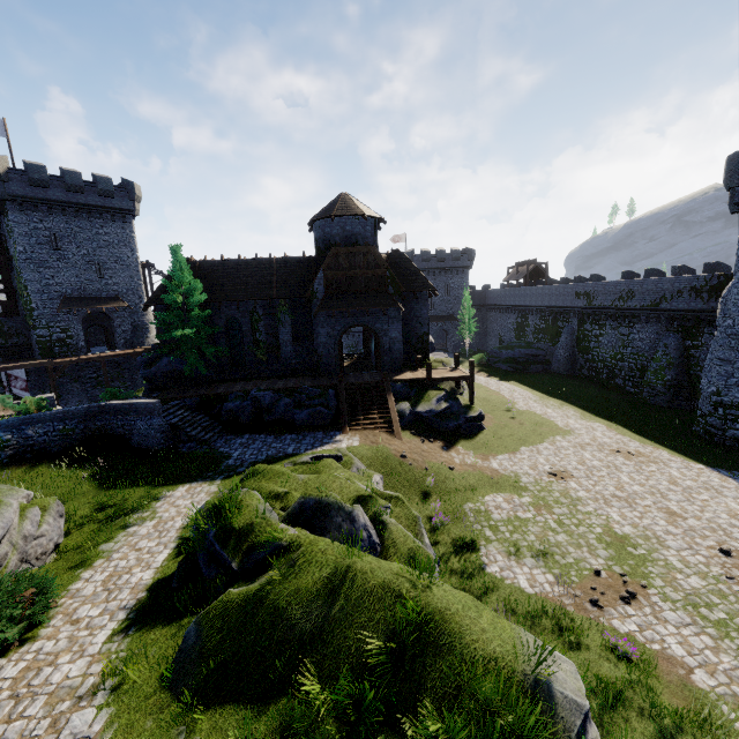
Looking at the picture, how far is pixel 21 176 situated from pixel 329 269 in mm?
29756

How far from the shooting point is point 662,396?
29.8 m

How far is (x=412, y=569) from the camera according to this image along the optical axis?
7.68m

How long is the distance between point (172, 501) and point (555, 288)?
148 ft

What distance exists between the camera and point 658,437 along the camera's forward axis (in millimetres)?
23891

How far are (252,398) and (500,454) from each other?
605 inches

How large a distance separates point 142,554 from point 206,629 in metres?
5.17

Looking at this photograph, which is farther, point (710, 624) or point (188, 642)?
point (710, 624)

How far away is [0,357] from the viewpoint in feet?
112

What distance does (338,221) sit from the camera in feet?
93.1

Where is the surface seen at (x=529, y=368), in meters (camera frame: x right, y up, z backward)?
(19.42, 0.07, -44.88)

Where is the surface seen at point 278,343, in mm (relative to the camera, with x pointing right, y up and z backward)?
(-7175, 2057, -29250)

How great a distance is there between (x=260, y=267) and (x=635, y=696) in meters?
29.7

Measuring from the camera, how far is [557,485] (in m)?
18.2

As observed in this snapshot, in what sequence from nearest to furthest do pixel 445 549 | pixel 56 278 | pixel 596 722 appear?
pixel 596 722 → pixel 445 549 → pixel 56 278

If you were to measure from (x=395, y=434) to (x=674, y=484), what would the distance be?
45.0 feet

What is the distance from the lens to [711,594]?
11438mm

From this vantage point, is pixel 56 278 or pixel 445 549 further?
pixel 56 278

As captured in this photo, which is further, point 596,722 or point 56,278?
point 56,278

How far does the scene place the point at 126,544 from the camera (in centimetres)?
1154

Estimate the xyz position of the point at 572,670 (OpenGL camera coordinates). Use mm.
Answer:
(3576, -5307, -6520)

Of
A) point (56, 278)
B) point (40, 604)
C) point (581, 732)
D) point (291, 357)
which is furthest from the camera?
point (56, 278)

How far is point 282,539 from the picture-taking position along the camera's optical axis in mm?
9062
